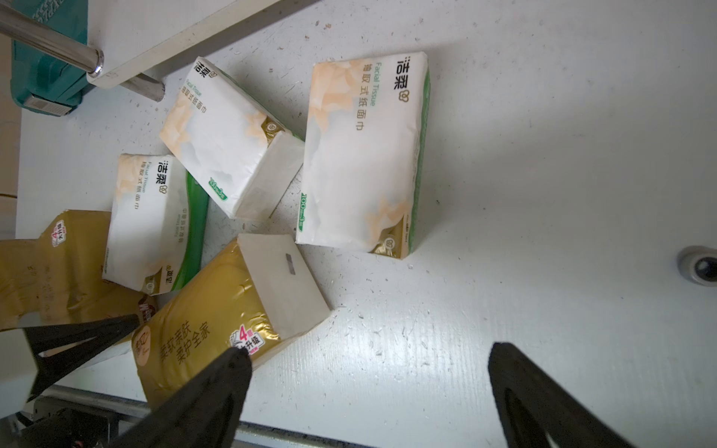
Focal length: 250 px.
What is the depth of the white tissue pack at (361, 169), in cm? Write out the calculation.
Actual span: about 13.2 cm
Edge pixels: (353, 249), (373, 57)
Span in pixels = sqrt((373 - 353)^2 + (249 - 57)^2) = 193 px
Distance from the camera = focal length * actual span / span in pixels = 250 * 13.2 / 193 = 17.1 cm
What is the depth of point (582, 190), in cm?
18.3
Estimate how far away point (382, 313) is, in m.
0.225
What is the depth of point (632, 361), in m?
0.168
